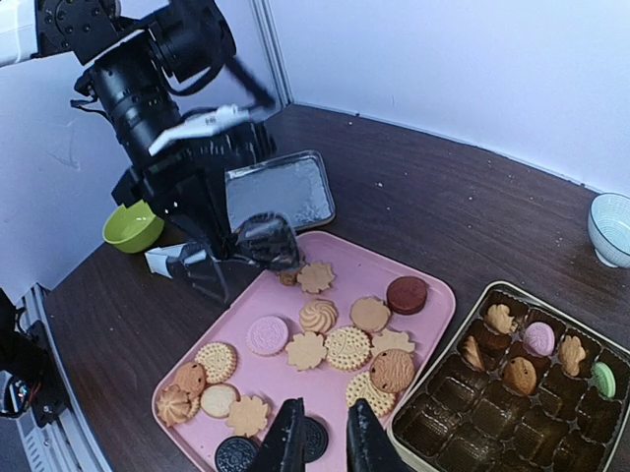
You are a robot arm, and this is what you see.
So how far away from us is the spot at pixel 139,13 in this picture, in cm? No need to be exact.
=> 46
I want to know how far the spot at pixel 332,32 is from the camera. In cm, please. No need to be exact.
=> 60
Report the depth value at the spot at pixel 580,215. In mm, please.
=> 383
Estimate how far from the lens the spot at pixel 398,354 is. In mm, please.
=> 293
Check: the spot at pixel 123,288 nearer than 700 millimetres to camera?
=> Yes
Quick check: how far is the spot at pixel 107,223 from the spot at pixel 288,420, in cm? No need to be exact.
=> 54
